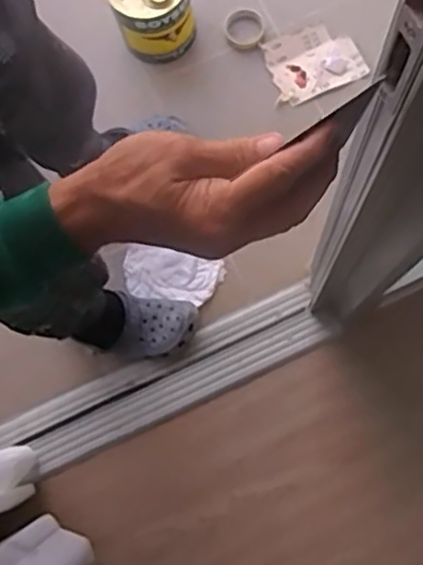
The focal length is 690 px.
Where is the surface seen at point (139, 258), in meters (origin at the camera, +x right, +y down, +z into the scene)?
(-0.137, -0.050, 1.327)

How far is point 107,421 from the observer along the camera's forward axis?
1.259 metres

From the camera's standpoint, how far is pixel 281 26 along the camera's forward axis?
139.1 centimetres

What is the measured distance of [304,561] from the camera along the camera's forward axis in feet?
3.926

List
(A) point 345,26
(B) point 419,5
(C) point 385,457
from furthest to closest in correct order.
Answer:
1. (A) point 345,26
2. (C) point 385,457
3. (B) point 419,5

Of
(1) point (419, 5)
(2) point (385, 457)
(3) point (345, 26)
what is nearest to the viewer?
(1) point (419, 5)

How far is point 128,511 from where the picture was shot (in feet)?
3.890

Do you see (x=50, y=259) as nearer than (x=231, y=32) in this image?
Yes

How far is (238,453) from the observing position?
47.63 inches

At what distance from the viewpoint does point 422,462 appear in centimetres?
122.1

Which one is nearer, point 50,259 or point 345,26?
point 50,259

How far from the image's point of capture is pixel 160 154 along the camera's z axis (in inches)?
14.06

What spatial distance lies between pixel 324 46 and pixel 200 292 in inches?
22.45

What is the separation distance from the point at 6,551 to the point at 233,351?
46.1cm

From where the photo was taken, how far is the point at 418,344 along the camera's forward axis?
125.0 cm

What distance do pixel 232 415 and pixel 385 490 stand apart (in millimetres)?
280

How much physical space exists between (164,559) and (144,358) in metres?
0.329

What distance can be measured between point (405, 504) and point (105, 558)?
1.624 feet

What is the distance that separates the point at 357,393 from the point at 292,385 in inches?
4.48

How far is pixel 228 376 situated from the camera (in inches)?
49.20

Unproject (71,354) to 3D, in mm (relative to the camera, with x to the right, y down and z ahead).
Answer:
(-259, 125, 1332)

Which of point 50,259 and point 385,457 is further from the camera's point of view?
point 385,457

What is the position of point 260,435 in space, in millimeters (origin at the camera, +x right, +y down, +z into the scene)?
(83, 247, 1215)
